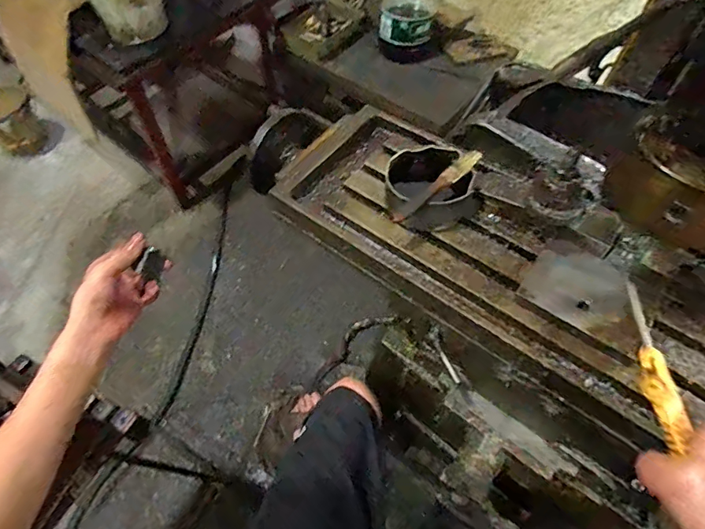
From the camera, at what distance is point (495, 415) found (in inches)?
25.97

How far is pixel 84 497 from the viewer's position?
1184mm

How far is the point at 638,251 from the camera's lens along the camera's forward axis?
1.783 ft

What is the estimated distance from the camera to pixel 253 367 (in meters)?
1.406

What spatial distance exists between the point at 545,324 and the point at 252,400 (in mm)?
1004

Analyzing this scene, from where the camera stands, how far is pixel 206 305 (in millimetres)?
1516

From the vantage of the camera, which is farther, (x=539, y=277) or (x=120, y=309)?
(x=539, y=277)

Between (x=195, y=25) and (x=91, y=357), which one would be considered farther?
(x=195, y=25)

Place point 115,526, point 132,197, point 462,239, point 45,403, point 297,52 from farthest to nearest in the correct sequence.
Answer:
point 132,197 → point 297,52 → point 115,526 → point 462,239 → point 45,403

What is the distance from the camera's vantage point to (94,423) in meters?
0.650

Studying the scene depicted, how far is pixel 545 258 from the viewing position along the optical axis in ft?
1.842

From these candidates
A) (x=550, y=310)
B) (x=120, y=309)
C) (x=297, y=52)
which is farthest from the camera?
(x=297, y=52)

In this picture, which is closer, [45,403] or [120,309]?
[45,403]

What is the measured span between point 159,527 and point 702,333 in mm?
1262

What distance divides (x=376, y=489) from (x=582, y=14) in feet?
5.113

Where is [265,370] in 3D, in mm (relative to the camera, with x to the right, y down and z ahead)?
(-268, 312, 1399)

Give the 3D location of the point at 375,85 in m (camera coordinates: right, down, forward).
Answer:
(0.078, -0.638, 1.580)

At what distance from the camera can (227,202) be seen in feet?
5.601

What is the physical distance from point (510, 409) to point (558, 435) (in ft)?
0.198

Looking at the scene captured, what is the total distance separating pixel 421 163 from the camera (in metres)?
0.635

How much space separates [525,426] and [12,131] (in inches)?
85.06

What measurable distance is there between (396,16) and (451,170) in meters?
1.067

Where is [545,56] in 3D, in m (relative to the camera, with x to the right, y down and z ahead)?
(0.691, -0.754, 1.644)
